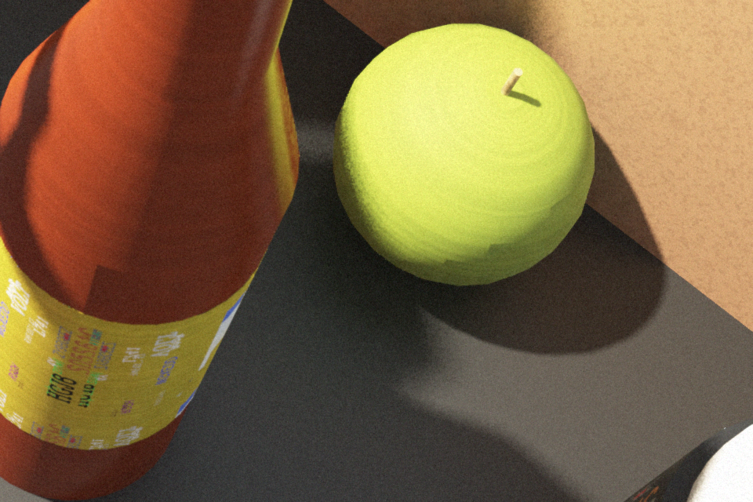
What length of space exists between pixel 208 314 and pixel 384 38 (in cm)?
20.3

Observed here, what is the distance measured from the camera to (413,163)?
432mm

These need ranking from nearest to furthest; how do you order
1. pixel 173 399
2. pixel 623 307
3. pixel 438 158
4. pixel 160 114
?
pixel 160 114, pixel 173 399, pixel 438 158, pixel 623 307

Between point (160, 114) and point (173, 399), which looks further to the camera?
point (173, 399)

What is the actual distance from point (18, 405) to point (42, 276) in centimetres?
6.8

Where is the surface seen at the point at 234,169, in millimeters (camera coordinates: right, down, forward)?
(-26, -15, 295)

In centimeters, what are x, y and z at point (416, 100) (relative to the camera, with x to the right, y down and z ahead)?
(1.1, -4.1, 43.5)

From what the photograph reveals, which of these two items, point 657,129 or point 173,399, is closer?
point 173,399

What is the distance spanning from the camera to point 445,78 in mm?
436

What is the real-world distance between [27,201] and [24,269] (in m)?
0.023

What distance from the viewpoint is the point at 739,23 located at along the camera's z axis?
427 millimetres

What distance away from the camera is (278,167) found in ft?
1.013

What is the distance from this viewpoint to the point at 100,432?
38.0cm

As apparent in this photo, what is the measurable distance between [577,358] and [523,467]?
4.1 centimetres

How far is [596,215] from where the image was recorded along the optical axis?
514mm

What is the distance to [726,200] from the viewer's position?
0.476 meters

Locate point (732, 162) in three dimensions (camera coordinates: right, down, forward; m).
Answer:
(0.103, -0.025, 0.464)

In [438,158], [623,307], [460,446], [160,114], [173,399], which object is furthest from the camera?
[623,307]

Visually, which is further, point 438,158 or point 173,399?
point 438,158

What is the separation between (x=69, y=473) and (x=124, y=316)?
9.7 centimetres

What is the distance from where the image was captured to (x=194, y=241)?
11.93 inches

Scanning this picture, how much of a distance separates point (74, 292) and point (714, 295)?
0.254m

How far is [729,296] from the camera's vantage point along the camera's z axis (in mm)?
506
